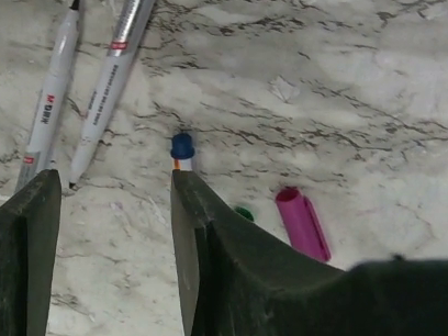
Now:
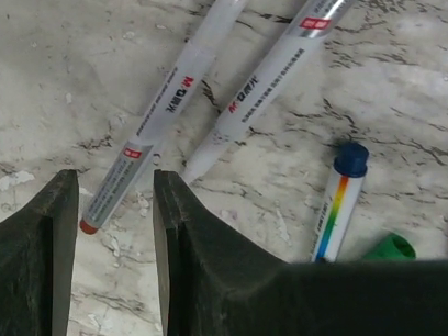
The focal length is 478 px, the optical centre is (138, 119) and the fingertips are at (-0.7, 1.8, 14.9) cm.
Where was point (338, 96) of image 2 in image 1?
[162, 98]
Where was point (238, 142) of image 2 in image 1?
[105, 143]
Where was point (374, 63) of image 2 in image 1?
[178, 70]
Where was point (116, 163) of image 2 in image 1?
[21, 170]
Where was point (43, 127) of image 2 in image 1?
out of view
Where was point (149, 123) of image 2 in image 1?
[33, 134]
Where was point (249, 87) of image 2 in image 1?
[93, 97]
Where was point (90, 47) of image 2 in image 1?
out of view
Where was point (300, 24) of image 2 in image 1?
[110, 47]
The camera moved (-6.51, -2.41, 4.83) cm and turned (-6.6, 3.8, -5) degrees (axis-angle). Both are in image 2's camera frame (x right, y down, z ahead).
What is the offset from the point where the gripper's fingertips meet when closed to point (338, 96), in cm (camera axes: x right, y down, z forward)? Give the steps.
Match in image 1: (162, 98)
Lens distortion: small
Corrected for the turn = (162, 98) rotated by (6.6, -3.8, 5) degrees = (135, 43)
Shift in x = 135 - 338 = -203 px
Pixels from centre = 135 - 138 = -3 px
Depth = (focal length · move right - pixels from centre · move ahead) / shift = (478 · (-6.51) - (-3) · 4.83) / (-203) = (-3111.78 - (-14.49)) / (-203) = -3097.29 / (-203) = 15.3 cm
Right of the camera = (x - centre x) · depth / focal length = (338 - 138) · 15.3 / 478 = 6.4 cm
Down from the camera = (y - centre y) · depth / focal length = (96 - 119) · 15.3 / 478 = -0.7 cm
Offset = (right, down, depth) - fingertips = (6.4, -0.7, 15.3) - (-0.7, 1.8, 14.9) = (7.1, -2.5, 0.4) cm
Between the fingers? no
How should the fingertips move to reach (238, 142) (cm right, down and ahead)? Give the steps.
Match in image 1: (105, 143)
Lens distortion: small
Corrected for the turn = (105, 143) rotated by (6.6, -3.8, 5) degrees = (73, 84)
Shift in x = 73 - 238 = -165 px
Pixels from centre = 73 - 138 = -65 px
Depth = (focal length · move right - pixels from centre · move ahead) / shift = (478 · (-6.51) - (-65) · 4.83) / (-165) = (-3111.78 - (-313.95)) / (-165) = -2797.83 / (-165) = 17.0 cm
Right of the camera = (x - centre x) · depth / focal length = (238 - 138) · 17.0 / 478 = 3.6 cm
Down from the camera = (y - centre y) · depth / focal length = (142 - 119) · 17.0 / 478 = 0.8 cm
Offset = (right, down, depth) - fingertips = (3.6, 0.8, 17.0) - (-0.7, 1.8, 14.9) = (4.3, -1.0, 2.1) cm
Between the fingers? no
